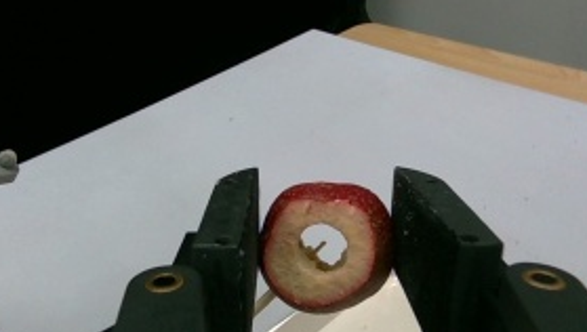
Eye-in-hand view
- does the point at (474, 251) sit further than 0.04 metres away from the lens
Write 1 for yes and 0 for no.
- 1
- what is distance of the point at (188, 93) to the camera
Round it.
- approximately 0.51 metres
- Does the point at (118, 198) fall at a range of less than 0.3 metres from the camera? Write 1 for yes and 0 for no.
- 0
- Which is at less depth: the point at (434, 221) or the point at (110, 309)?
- the point at (434, 221)
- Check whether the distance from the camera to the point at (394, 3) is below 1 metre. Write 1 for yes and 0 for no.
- 0
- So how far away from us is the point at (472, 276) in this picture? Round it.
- approximately 0.07 metres
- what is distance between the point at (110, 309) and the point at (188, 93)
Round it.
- approximately 0.29 metres
